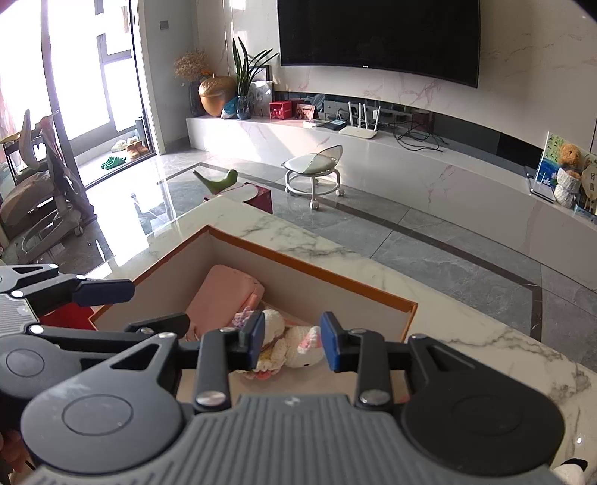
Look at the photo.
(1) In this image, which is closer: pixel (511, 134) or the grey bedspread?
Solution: Not in view.
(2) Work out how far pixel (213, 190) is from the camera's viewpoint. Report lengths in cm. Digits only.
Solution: 92.0
